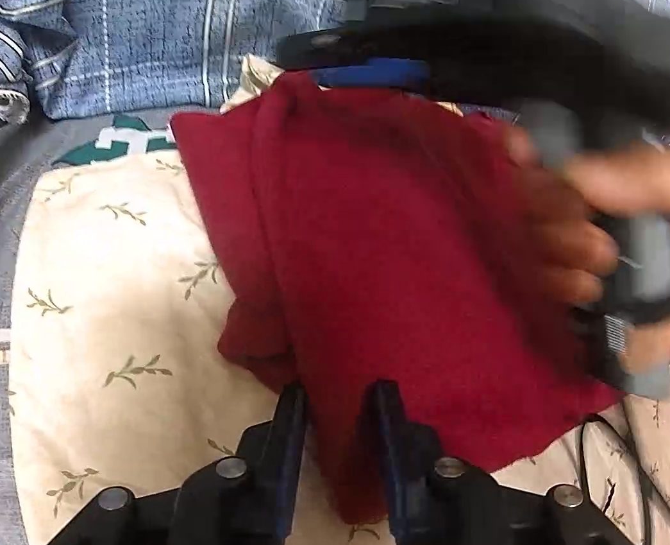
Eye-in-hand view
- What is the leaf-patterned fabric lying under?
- The leaf-patterned fabric is under the red cloth.
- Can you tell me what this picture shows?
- A black two-fingered gripper is at a red cloth on cream leaf-print fabric, with blue denim-like fabric behind and a blurry hand holding a dark device on the right.
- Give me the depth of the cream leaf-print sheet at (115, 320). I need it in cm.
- approx. 13.8 centimetres
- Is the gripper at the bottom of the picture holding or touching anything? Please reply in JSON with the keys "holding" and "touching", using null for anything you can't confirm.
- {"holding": null, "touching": "red cloth"}
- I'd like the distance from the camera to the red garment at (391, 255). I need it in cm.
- approx. 15.6 centimetres
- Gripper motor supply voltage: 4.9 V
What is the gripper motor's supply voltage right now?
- 4.9 V
